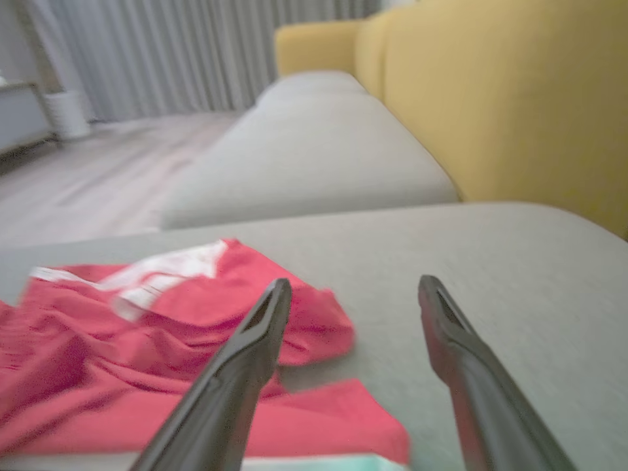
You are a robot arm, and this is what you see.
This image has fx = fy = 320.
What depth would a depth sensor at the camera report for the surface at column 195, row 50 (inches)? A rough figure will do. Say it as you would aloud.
one hundred thirty-one inches

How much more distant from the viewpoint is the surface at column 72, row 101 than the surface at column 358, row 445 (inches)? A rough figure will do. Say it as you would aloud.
one hundred eight inches

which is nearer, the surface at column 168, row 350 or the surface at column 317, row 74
the surface at column 168, row 350

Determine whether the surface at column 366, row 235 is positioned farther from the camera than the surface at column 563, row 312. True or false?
true

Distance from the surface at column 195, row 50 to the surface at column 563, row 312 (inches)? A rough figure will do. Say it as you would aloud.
one hundred fifty-one inches

